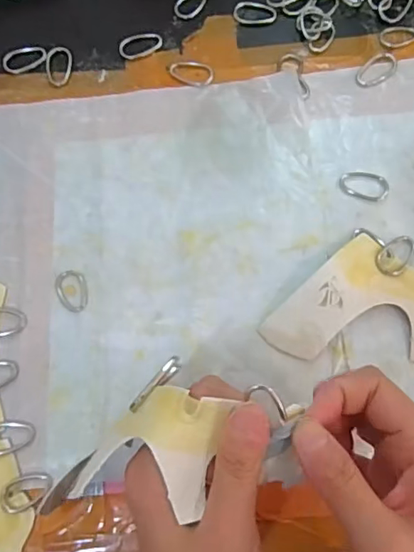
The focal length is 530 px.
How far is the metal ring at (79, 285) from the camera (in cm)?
35.3
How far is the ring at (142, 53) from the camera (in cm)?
40.6
